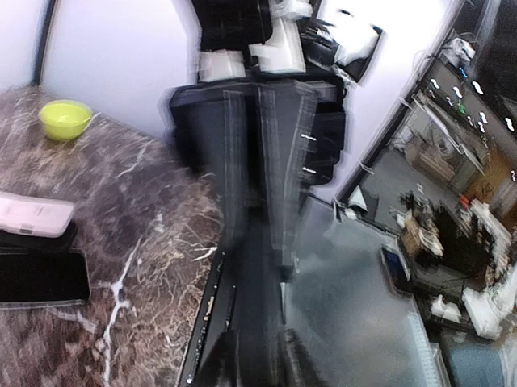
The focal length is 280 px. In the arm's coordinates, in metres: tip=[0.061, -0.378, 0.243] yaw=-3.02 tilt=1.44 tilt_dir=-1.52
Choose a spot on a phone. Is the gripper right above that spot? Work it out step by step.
Phone: at (36, 280)
Going straight down, the gripper lands at: (258, 341)
Gap right in the image ≈ -0.180 m
Gap up in the image ≈ 0.109 m
Image right, in the arm's axes = (cos(yaw), sin(yaw)) = (cos(-3.02), sin(-3.02)) = (-0.993, -0.121)
Image up, in the arm's axes = (-sin(yaw), cos(yaw)) = (0.121, -0.993)
Move = gap right × image right + gap up × image up = -0.180 × (-0.993, -0.121) + 0.109 × (0.121, -0.993) = (0.192, -0.086) m
New position = tip + move = (0.061, -0.378) + (0.192, -0.086) = (0.253, -0.464) m
Distance to move = √(0.192² + (-0.086)²) = 0.210 m
Lined up (within 0.02 m)? 0.210 ≥ 0.02, so no
